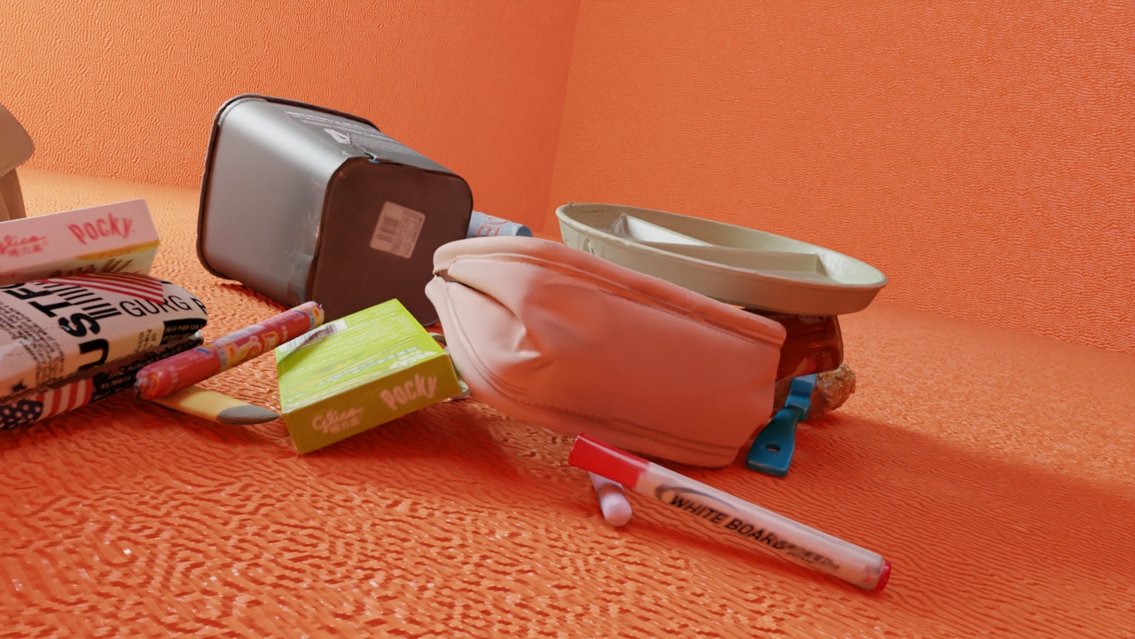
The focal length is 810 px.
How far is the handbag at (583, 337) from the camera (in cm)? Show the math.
Opposite edges: (426, 296), (771, 398)
True span parallel to the image plane ≈ 22.9 cm
Apparent span = sqrt((771 - 426)^2 + (398 - 296)^2) = 360 px
Distance = focal length * true span / apparent span = 810 * 22.9 / 360 = 51.5 cm
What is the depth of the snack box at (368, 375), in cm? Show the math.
Opposite edges: (280, 411), (444, 348)
True span parallel to the image plane ≈ 10.0 cm
Apparent span = sqrt((444 - 280)^2 + (411 - 348)^2) = 176 px
Distance = focal length * true span / apparent span = 810 * 10.0 / 176 = 46.0 cm
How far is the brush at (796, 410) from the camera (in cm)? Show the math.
Opposite edges: (845, 363), (758, 471)
True span parallel to the image plane ≈ 10.2 cm
Apparent span = sqrt((845 - 758)^2 + (471 - 363)^2) = 139 px
Distance = focal length * true span / apparent span = 810 * 10.2 / 139 = 59.4 cm
